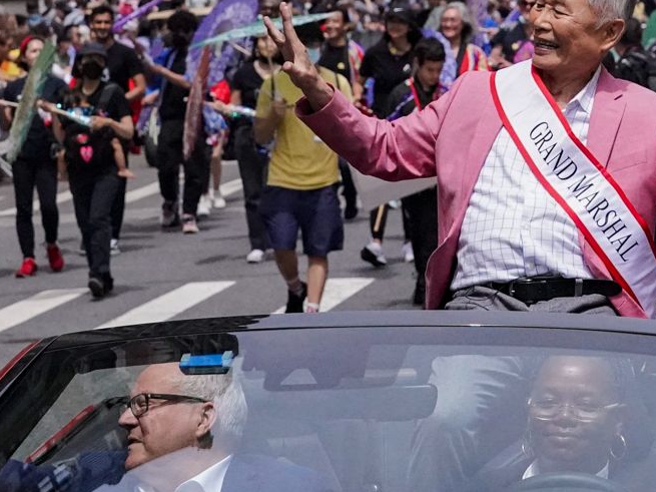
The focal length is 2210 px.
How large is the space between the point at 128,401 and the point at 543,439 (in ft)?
2.55

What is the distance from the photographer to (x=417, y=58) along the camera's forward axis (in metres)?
13.9

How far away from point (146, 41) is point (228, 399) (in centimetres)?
2395

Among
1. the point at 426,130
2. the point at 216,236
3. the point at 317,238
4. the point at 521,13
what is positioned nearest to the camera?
the point at 426,130

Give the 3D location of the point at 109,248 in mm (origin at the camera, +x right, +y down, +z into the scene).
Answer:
(-1497, 13, 15213)

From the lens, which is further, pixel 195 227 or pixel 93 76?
pixel 195 227

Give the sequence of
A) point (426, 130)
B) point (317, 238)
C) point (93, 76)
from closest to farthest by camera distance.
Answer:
point (426, 130) < point (317, 238) < point (93, 76)

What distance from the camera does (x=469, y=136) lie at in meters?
5.57

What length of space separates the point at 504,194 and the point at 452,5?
10.7 m

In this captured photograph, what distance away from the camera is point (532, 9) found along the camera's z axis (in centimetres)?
571

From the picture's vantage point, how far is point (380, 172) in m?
5.73

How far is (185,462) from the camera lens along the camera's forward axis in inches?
155

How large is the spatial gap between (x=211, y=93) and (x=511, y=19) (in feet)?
37.7

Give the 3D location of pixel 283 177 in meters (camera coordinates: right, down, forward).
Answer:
(-0.26, -0.40, 12.98)

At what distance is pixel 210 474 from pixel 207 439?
0.34 feet

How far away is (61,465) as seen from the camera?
3.95m

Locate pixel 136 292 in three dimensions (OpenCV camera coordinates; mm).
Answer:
(-1352, 325, 15674)

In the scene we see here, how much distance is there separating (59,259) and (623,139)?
39.4 feet

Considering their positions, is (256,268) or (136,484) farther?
(256,268)

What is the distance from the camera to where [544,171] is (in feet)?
17.9

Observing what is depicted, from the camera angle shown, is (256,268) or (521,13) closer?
(256,268)

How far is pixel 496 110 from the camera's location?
557 centimetres

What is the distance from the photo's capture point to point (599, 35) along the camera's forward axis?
5517 millimetres
